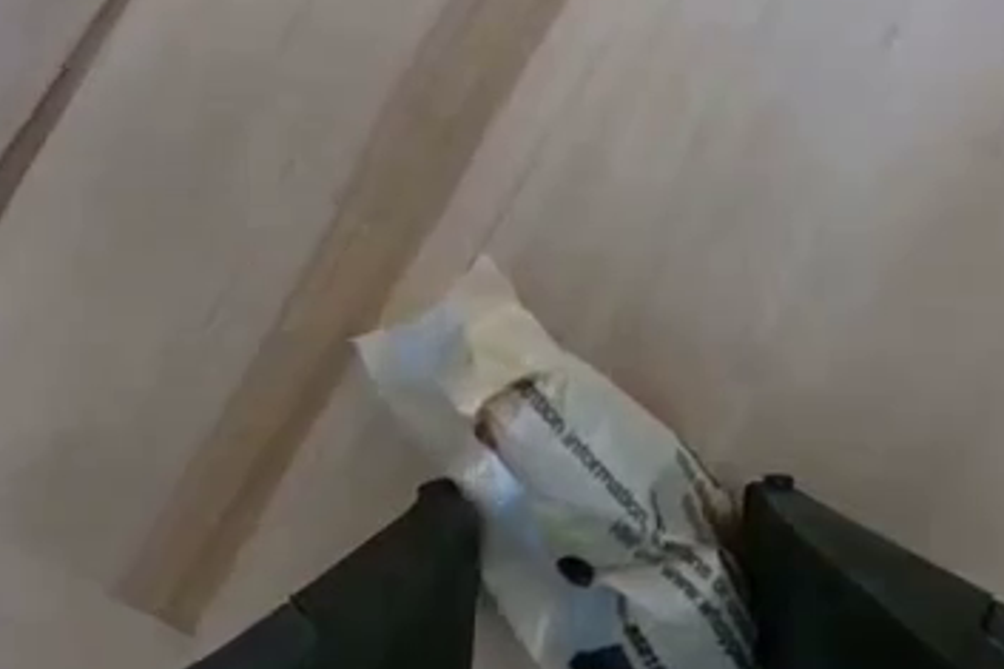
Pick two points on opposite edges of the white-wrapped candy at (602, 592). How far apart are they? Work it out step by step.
Physical size ≈ 2.8 cm
Edge pixels: (524, 645), (732, 506)
Apparent size = √((732 - 524)² + (645 - 506)²) = 250 px
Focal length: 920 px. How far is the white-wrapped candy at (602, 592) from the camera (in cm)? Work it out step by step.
Depth = focal length × physical size / apparent size = 920 × 2.8 / 250 = 10.3 cm
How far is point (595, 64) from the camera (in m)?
0.105
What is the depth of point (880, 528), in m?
0.108
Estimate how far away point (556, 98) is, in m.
0.105
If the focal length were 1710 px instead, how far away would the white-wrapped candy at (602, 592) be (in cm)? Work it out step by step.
Depth = focal length × physical size / apparent size = 1710 × 2.8 / 250 = 19.2 cm
